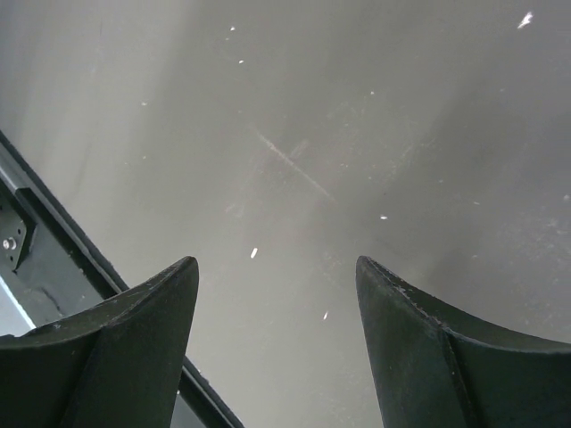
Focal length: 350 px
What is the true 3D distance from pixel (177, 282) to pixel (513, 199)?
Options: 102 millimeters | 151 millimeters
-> 151 millimeters
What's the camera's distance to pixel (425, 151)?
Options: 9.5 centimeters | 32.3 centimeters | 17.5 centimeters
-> 17.5 centimeters
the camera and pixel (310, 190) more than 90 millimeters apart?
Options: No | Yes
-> Yes
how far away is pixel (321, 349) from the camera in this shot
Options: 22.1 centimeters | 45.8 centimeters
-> 22.1 centimeters
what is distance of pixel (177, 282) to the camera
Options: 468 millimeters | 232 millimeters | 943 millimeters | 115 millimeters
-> 115 millimeters
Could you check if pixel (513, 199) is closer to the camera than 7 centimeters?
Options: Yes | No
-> No
